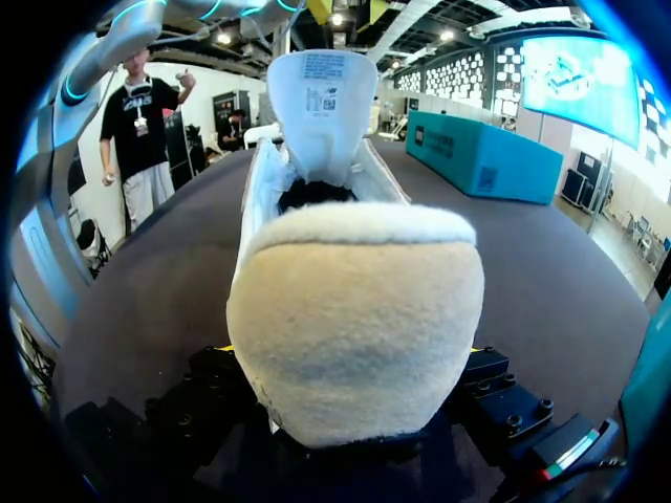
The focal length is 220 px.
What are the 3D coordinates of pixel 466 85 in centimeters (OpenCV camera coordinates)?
(311.0, -463.1, 395.0)

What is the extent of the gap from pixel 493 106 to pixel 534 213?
239.73 inches

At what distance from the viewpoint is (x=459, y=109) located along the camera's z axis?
13.766 ft

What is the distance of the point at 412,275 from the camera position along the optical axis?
0.05 meters

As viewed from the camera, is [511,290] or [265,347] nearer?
[265,347]

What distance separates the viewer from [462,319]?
0.05 m

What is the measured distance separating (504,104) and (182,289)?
6561 mm

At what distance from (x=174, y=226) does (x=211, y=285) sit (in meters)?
0.19

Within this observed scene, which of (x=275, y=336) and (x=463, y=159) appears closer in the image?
(x=275, y=336)

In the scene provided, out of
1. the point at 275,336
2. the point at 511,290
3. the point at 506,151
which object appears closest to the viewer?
the point at 275,336

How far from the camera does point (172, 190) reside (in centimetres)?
115.9

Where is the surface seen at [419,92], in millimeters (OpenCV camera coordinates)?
(1903, -4510, 4577)

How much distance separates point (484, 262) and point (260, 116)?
11.226 ft

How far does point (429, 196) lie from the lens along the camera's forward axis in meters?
0.34

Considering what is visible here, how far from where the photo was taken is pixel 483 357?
6.9cm

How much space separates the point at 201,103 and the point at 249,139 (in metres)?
2.72

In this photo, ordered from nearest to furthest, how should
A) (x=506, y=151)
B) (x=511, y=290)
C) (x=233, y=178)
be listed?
(x=511, y=290) < (x=506, y=151) < (x=233, y=178)

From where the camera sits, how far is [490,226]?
0.27 metres

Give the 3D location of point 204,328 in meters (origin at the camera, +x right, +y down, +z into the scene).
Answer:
(-0.115, 0.056, 0.141)

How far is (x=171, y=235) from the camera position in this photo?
0.819 feet

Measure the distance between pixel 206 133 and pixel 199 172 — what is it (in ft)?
3.91

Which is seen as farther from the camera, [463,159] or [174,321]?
[463,159]

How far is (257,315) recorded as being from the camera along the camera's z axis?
0.05 meters
